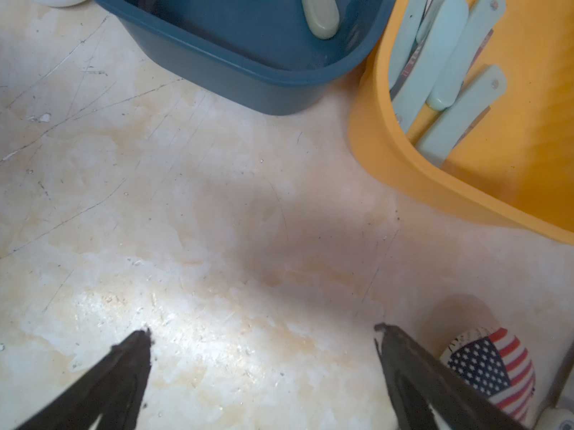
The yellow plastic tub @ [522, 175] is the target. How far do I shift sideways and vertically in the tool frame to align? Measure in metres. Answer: 0.201 metres to the right, then 0.028 metres up
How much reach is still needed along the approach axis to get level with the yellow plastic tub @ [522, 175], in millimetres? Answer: about 118 millimetres
